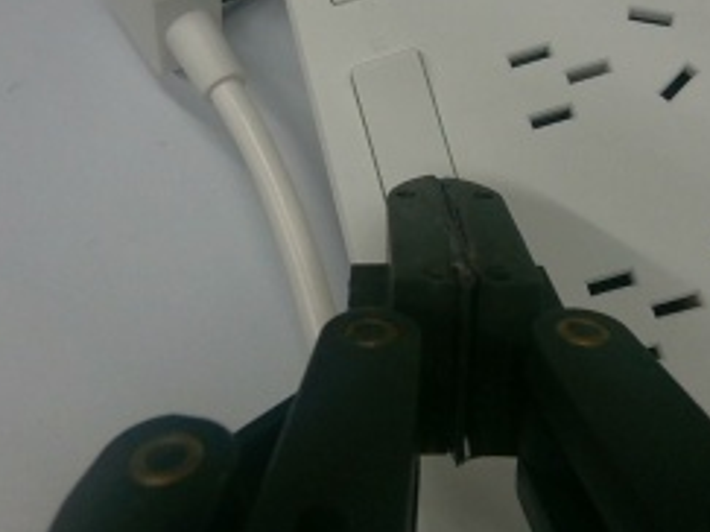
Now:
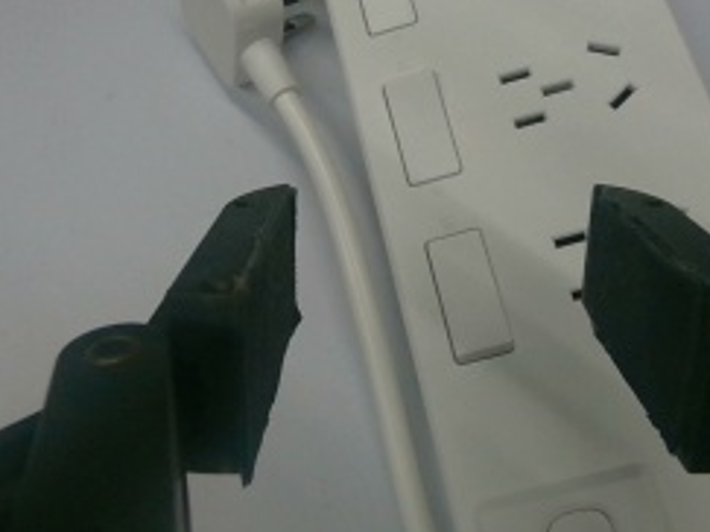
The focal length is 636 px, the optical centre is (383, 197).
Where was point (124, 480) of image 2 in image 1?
on the gripper
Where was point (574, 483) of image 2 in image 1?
out of view
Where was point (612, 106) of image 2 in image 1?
[663, 97]
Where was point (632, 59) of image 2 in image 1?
[690, 31]
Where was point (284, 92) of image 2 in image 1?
[223, 81]
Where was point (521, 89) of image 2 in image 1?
[538, 74]
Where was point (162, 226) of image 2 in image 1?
[78, 255]
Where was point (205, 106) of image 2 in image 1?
[132, 99]
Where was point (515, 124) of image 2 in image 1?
[531, 122]
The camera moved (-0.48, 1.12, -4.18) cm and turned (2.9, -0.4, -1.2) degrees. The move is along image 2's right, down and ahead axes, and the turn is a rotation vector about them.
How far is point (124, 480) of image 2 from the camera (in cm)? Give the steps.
In image 1: it moves with the camera, so can't triangulate
Estimated depth ≈ 5.2 cm
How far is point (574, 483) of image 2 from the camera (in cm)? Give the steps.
In image 1: out of view, so can't triangulate
Estimated depth ≈ 13.1 cm
